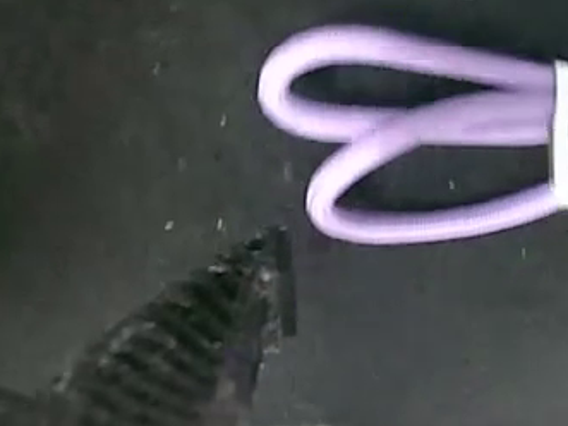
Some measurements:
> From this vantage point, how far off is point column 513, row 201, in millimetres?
167 millimetres.
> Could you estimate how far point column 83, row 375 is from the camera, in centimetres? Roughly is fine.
10 centimetres.
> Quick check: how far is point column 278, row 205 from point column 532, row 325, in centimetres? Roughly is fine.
8 centimetres.
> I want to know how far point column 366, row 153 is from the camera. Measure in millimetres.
151 millimetres.
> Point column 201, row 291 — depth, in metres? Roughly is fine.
0.11 metres.
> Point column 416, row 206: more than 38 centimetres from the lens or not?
No.
